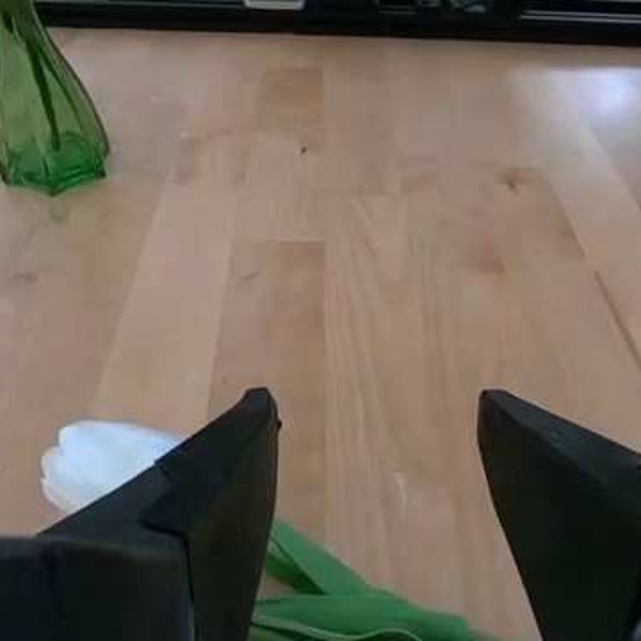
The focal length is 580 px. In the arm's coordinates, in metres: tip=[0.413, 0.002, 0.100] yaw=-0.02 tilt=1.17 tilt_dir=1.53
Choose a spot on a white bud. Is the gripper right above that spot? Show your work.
White bud: at (109, 467)
Spot straight below the gripper: (350, 614)
Error right in the picture: about -0.068 m
Error up in the picture: about 0.022 m
Picture right, in the arm's axes = (cos(yaw), sin(yaw)) = (cos(-0.02), sin(-0.02)) = (1.000, -0.020)
Picture up, in the arm's axes = (-sin(yaw), cos(yaw)) = (0.020, 1.000)
Move = error right * picture right + error up * picture up = -0.068 * (1.000, -0.020) + 0.022 * (0.020, 1.000) = (-0.068, 0.023) m
New position = tip + move = (0.413, 0.002) + (-0.068, 0.023) = (0.345, 0.025) m
Distance to move = sqrt((-0.068)^2 + 0.023^2) = 0.072 m
Lined up (within 0.02 m)? 0.072 >= 0.02, so no
